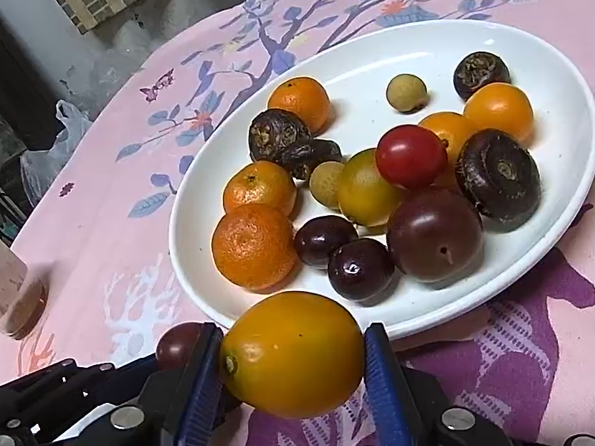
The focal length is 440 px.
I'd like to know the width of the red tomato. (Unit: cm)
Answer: Around 2.9 cm.
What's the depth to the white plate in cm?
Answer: Around 32.5 cm.
